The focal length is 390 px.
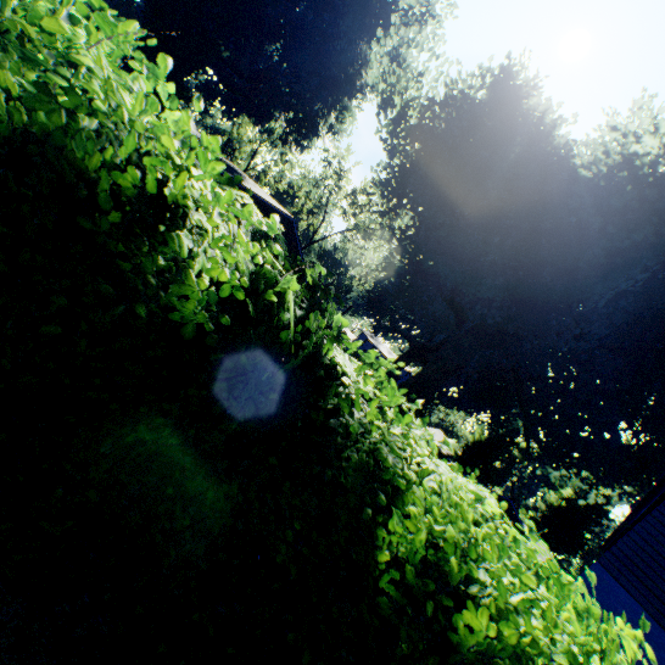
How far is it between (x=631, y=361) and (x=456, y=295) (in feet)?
31.5

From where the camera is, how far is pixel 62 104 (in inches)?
43.5

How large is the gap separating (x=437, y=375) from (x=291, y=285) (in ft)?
76.9

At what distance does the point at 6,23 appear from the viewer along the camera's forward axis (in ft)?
3.07

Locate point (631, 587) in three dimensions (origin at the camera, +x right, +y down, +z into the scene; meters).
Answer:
(5.97, 5.08, 8.31)

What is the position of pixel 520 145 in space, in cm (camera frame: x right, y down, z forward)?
(795, -794, 1633)

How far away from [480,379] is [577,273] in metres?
12.4

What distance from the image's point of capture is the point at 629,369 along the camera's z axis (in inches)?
692

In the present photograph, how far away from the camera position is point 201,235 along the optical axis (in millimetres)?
1487

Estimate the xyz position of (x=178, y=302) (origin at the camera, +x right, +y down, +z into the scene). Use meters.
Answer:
(-0.59, -0.12, 1.47)

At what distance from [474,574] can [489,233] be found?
68.7ft

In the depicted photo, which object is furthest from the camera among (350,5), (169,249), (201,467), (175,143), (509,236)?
(350,5)

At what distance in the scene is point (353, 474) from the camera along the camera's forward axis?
6.58 ft

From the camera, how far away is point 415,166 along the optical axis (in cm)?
2078

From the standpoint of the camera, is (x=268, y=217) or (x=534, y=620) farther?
(x=268, y=217)

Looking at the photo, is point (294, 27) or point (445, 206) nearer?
point (445, 206)

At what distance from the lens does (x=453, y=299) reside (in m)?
24.6

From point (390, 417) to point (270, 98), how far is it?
40.7 metres

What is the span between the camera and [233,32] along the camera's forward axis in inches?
1111

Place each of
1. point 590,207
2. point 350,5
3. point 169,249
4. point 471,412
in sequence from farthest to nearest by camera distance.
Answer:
point 471,412
point 350,5
point 590,207
point 169,249

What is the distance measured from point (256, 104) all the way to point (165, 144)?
1835 inches

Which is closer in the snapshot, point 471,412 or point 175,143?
point 175,143

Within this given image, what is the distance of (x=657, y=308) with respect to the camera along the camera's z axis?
16.0 metres
